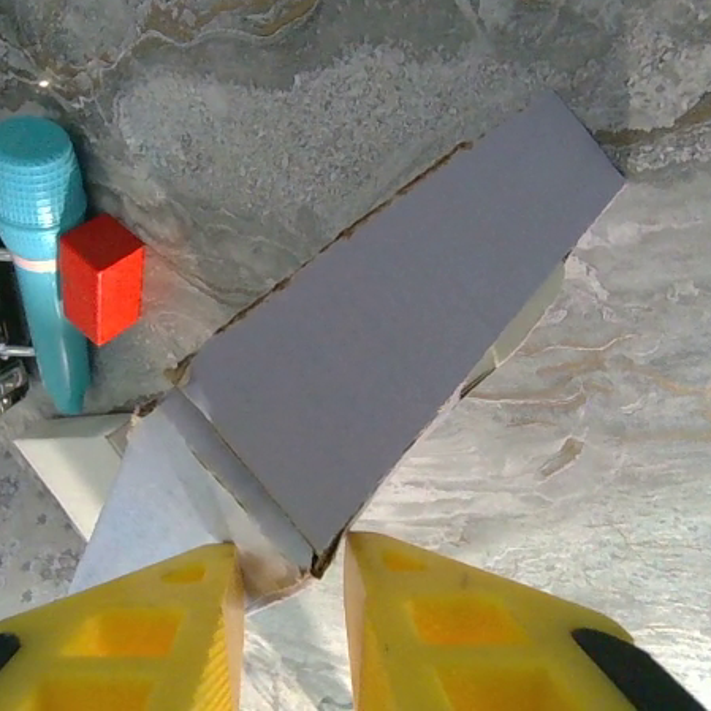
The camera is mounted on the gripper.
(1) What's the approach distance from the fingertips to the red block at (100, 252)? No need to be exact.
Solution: around 21 centimeters
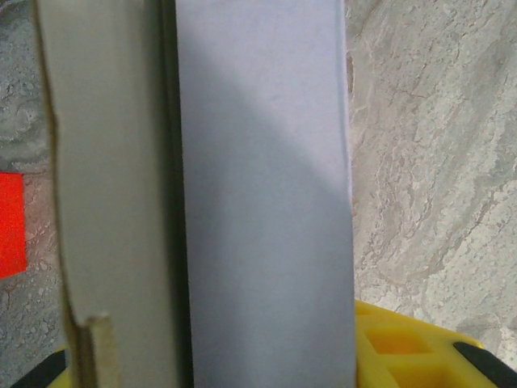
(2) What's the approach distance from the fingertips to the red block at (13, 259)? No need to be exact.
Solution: around 8 centimeters
